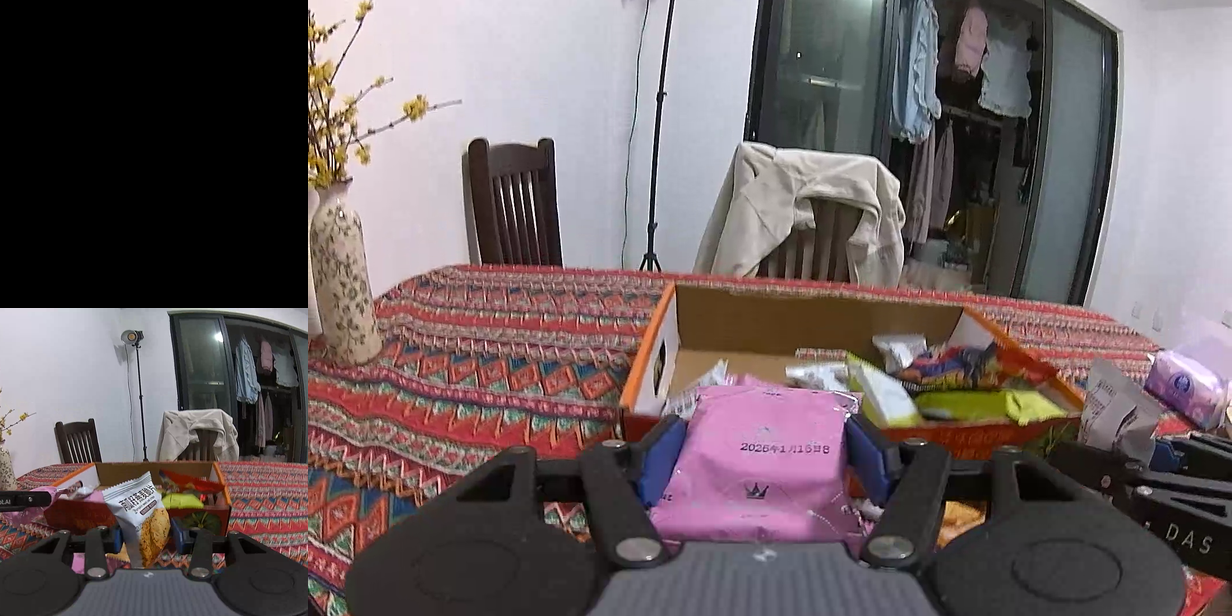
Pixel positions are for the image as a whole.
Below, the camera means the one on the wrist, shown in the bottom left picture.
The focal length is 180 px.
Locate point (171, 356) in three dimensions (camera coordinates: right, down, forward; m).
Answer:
(0.201, -1.215, 1.759)

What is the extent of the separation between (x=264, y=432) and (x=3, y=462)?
11.039 ft

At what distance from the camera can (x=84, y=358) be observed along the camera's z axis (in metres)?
1.121

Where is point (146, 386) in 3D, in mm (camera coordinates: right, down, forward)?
(-79, -825, 1805)

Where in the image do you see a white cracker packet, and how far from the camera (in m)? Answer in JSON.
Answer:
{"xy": [144, 512], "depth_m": 0.109}

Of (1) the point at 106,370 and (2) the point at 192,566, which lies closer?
(2) the point at 192,566

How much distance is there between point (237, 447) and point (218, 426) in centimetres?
20.0

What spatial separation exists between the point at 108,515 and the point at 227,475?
39.9cm

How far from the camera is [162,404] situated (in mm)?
1866

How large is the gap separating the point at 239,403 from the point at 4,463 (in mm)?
3247

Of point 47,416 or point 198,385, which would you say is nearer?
point 47,416

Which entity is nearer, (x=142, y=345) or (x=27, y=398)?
(x=27, y=398)

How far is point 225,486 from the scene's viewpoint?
250 mm

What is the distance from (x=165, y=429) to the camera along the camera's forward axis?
1.225 meters

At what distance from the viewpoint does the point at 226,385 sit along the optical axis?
1.805 m

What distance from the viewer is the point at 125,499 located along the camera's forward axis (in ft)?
0.340

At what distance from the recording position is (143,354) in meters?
1.716

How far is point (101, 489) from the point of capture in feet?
1.519
